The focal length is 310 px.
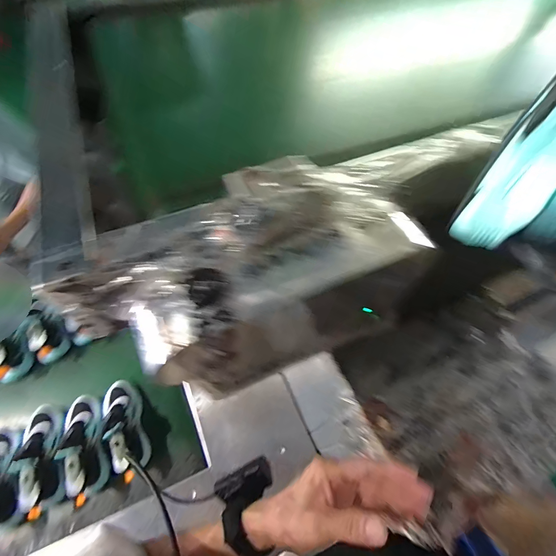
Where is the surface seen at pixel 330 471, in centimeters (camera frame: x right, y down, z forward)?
(5.3, 19.6, 31.6)

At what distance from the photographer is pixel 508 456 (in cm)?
39.0

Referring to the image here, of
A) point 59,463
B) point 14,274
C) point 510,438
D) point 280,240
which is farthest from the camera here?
point 14,274

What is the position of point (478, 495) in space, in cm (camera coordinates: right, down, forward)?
(23.6, 25.6, 36.6)

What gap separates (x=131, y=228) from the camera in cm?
25.7

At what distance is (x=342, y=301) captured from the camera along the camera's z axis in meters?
0.394

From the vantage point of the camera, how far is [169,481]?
72.2cm

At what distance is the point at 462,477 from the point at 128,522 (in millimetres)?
666

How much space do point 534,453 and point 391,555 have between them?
1.261 m

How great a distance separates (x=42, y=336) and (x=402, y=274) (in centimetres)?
86.3

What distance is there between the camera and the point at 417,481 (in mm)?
313

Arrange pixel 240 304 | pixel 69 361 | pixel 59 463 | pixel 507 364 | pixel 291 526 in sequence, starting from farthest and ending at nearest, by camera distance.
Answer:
pixel 69 361 > pixel 59 463 > pixel 507 364 > pixel 291 526 > pixel 240 304

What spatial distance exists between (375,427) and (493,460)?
14.9 cm

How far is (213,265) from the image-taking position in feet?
0.804

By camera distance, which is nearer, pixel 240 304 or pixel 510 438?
pixel 240 304

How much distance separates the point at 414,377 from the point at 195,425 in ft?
1.834

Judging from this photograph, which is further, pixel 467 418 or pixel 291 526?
pixel 467 418

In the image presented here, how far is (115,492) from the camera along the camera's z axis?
0.708 meters

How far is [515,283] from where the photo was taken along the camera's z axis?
0.546 metres

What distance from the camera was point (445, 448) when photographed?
39.2 centimetres

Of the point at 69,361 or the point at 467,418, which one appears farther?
the point at 69,361

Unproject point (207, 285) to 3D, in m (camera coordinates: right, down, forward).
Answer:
(-0.054, 0.006, 0.236)

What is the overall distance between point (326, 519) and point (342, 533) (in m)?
0.016
